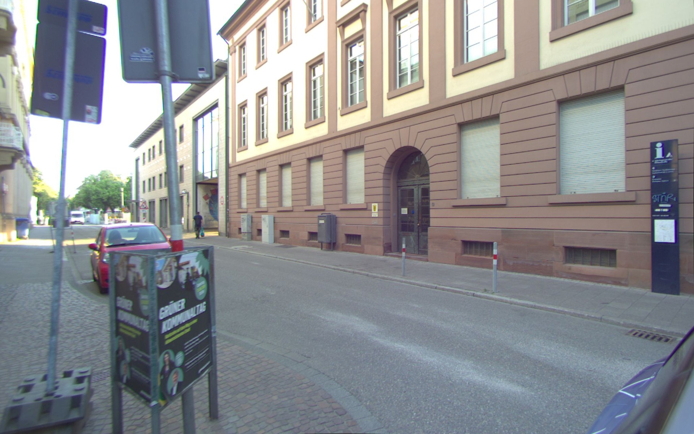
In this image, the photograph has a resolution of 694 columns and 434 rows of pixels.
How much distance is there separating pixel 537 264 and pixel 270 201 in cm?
1407

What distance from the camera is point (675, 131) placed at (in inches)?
271

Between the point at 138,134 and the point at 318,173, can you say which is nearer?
the point at 318,173

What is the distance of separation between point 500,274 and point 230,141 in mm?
20162

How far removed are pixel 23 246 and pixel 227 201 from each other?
1084 centimetres

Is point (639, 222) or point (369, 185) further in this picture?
point (369, 185)

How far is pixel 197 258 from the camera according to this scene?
1324cm

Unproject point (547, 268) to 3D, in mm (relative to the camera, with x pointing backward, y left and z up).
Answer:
(-8665, -4964, -1304)

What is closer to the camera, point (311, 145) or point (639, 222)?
point (639, 222)

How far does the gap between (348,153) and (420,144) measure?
394 centimetres

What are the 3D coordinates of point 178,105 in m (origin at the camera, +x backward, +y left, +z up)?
(-2.43, 1.12, 0.70)

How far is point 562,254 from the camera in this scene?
27.5 feet

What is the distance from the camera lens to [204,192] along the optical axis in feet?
103

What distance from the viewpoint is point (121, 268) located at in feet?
24.6

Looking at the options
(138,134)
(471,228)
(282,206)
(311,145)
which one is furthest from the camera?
(138,134)

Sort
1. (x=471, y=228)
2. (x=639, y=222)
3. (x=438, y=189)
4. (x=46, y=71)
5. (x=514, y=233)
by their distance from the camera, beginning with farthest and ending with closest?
1. (x=438, y=189)
2. (x=471, y=228)
3. (x=514, y=233)
4. (x=639, y=222)
5. (x=46, y=71)

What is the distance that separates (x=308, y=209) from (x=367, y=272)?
24.3 ft

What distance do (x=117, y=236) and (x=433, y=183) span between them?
8.96m

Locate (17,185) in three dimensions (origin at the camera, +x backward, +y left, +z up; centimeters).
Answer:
(-2467, 2237, 181)

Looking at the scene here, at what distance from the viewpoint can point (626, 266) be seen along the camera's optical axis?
7469mm

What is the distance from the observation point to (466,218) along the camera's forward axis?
10380 mm

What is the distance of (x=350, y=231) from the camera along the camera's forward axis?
1437 cm

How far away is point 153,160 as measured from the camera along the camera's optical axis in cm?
4287
